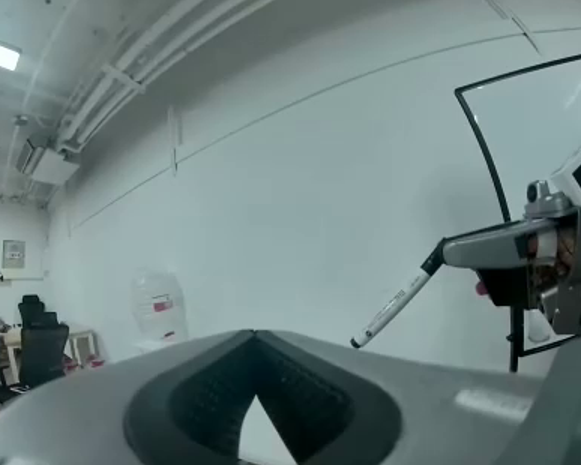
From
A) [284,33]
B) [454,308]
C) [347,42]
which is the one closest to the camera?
[454,308]

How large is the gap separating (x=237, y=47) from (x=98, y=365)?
118.61 inches

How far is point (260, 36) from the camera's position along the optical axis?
4.301ft

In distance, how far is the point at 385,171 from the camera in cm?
100.8

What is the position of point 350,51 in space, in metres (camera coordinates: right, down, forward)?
(0.378, -1.011, 1.070)

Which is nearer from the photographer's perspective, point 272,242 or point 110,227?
point 272,242

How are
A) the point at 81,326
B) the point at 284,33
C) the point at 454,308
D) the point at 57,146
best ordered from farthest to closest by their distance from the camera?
the point at 81,326 → the point at 57,146 → the point at 284,33 → the point at 454,308

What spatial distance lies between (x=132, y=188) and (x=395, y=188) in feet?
6.782

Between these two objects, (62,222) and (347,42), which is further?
(62,222)

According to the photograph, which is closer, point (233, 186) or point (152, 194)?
point (233, 186)

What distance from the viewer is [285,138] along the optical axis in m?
1.201

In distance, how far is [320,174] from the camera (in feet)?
3.680

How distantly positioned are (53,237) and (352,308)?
4776 millimetres

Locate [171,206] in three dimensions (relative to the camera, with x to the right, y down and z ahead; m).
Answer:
(-0.871, -0.190, 1.515)

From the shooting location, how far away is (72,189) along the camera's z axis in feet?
7.993

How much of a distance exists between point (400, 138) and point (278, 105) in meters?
0.705

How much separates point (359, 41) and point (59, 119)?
3.158 m

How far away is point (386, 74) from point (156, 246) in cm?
188.7

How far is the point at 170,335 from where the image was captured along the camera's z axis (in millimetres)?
1308

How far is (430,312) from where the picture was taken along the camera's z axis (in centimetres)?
90.1

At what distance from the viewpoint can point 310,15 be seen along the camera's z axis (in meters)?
1.174

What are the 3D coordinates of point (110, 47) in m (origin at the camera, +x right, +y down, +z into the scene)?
(-1.416, -1.530, 1.138)

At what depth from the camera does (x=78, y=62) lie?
136.0 centimetres
